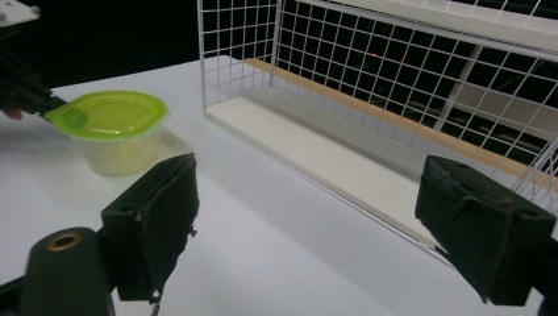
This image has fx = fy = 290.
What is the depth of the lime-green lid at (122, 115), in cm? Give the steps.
Physical span ≈ 11.9 cm
Edges: (45, 115), (165, 115)
Span in the image = 165 - 45 = 120 px
Distance from the camera = focal length × physical span / span in the image = 290 × 11.9 / 120 = 28.8 cm
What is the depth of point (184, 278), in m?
0.229
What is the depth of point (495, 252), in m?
0.065
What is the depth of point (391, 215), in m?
0.295
